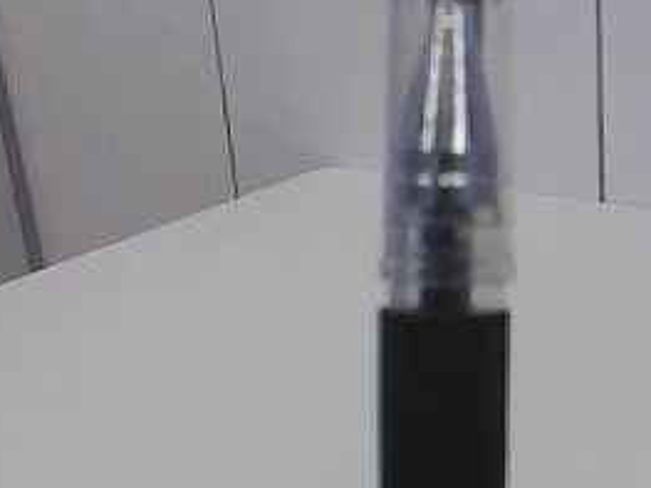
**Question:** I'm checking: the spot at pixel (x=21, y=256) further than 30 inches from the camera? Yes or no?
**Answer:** yes

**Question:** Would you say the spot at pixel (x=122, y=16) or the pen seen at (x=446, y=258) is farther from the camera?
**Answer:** I think the spot at pixel (x=122, y=16).

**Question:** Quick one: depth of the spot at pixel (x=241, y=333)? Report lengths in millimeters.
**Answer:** Roughly 760 millimeters.

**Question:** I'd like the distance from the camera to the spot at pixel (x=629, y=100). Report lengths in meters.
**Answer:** Somewhere near 0.909 meters.

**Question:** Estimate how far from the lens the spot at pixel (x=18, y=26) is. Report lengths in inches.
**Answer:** 55.3 inches, roughly.

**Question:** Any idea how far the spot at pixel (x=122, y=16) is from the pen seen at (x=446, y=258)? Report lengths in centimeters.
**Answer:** Just about 123.2 centimeters.

